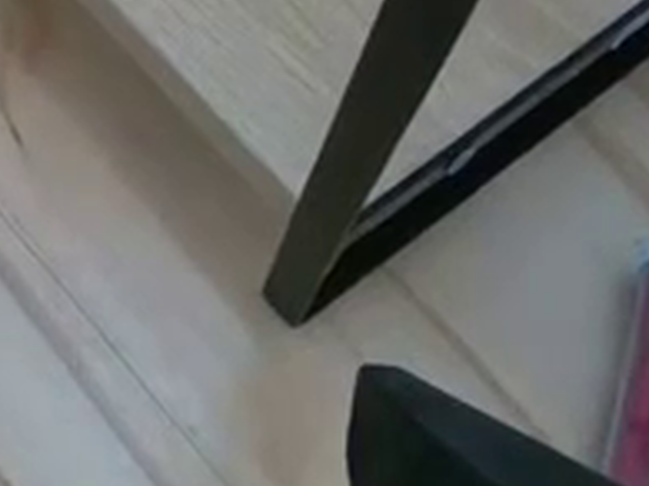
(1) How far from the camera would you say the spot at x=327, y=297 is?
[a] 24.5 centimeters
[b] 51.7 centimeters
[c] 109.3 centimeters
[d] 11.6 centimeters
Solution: [a]
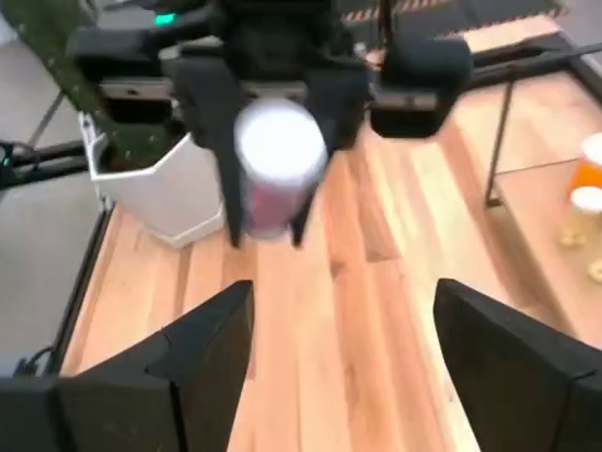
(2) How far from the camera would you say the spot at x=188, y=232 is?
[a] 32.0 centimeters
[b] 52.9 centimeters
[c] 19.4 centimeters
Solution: [b]
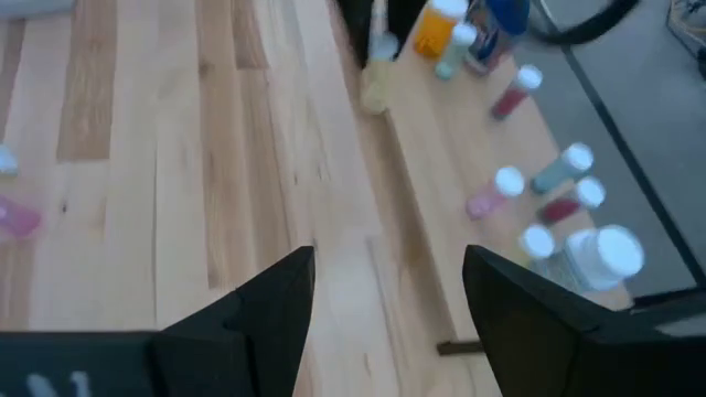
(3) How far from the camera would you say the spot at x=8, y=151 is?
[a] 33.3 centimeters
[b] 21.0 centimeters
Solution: [a]
